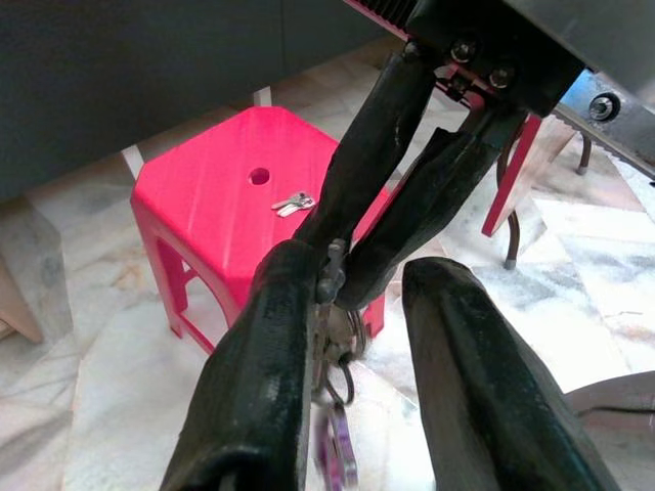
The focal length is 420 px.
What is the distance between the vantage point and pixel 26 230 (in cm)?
100.5

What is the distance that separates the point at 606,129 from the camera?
0.09 metres

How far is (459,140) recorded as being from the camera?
11.1 centimetres

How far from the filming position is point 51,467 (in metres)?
0.72

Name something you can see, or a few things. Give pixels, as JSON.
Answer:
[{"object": "keys", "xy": [337, 343]}, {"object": "purple tag", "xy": [337, 461]}]

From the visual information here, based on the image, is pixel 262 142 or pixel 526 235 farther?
pixel 526 235

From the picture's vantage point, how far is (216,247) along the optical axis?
470mm

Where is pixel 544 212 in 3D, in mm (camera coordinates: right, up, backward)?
(579, 95, -1109)

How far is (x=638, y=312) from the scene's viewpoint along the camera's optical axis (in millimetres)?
945

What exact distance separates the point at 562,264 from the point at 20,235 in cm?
132.4

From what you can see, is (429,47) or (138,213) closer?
(429,47)

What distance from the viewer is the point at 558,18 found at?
0.254 feet

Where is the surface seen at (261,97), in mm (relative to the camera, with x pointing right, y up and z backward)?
(-192, 418, -1152)

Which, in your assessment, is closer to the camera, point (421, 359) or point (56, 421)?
point (421, 359)

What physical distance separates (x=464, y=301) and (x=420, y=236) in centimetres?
4.5

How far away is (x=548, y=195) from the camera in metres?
1.15

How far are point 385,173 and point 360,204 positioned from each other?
0.036 ft

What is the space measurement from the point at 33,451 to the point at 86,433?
87 millimetres
